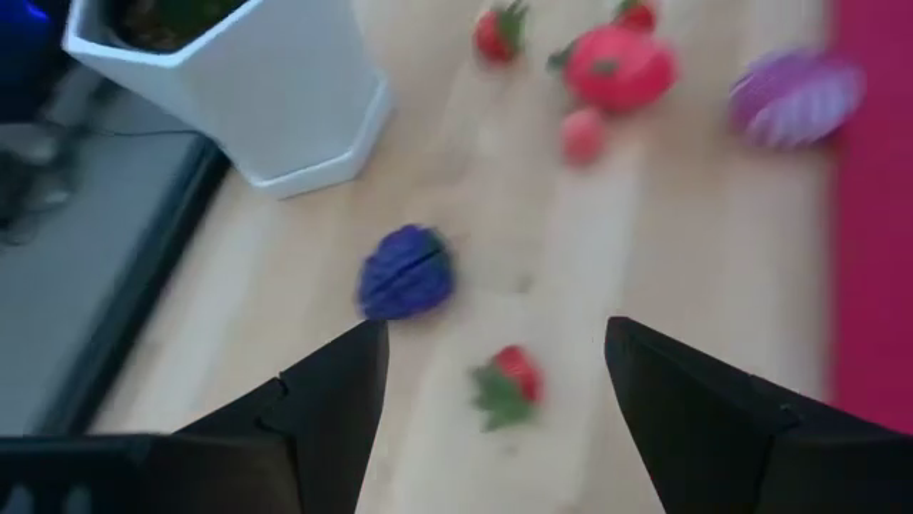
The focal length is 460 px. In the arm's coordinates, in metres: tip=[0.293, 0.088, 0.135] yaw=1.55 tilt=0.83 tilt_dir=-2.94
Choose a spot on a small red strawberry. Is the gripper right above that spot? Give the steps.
Small red strawberry: at (507, 384)
Where the gripper would land: (548, 418)
Offset right in the picture: about -0.017 m
Offset up in the picture: about 0.013 m
Picture right, in the arm's axes = (cos(yaw), sin(yaw)) = (cos(1.55), sin(1.55)) = (0.021, 1.000)
Picture up, in the arm's axes = (-sin(yaw), cos(yaw)) = (-1.000, 0.021)
Move = offset right * picture right + offset up * picture up = -0.017 * (0.021, 1.000) + 0.013 * (-1.000, 0.021) = (-0.013, -0.017) m
Goal = tip + move = (0.293, 0.088) + (-0.013, -0.017) = (0.280, 0.071) m
Length of the move = sqrt((-0.013)^2 + (-0.017)^2) = 0.021 m
Lined up (within 0.02 m)? 0.021 >= 0.02, so no
